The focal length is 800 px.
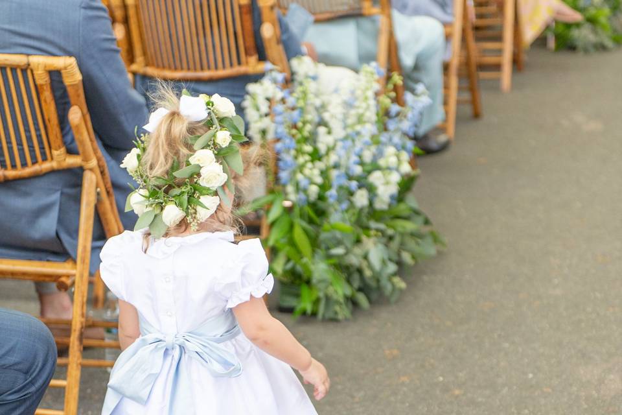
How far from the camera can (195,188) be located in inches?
61.4

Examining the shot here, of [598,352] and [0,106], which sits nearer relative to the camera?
[0,106]

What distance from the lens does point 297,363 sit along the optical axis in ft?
5.37

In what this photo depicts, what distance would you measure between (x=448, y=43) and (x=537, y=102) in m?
1.12

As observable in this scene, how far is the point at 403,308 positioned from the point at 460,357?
379mm

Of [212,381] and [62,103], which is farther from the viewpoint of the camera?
[62,103]

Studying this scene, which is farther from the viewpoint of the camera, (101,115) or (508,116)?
(508,116)

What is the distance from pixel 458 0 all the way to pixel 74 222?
286cm

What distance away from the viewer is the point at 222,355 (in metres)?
1.59

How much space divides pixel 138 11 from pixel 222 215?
145cm

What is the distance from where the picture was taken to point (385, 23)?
11.1 feet

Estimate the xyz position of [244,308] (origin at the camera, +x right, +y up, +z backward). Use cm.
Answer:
(-13, -20, -157)

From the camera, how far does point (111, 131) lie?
2.30 metres

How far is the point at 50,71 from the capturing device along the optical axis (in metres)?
2.03

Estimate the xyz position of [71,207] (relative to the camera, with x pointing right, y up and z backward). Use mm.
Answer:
(-664, 1, -2227)

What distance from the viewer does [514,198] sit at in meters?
3.78

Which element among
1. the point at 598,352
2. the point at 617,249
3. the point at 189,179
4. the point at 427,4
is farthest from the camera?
the point at 427,4

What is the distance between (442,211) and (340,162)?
104 centimetres

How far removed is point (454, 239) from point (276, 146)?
1.04 meters

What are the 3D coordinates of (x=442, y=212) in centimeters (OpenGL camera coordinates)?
(60, -2, -366)

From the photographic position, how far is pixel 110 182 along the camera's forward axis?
2.25 m

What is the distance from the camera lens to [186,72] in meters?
2.83

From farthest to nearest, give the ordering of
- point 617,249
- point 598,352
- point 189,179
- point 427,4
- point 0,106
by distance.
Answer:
point 427,4
point 617,249
point 598,352
point 0,106
point 189,179
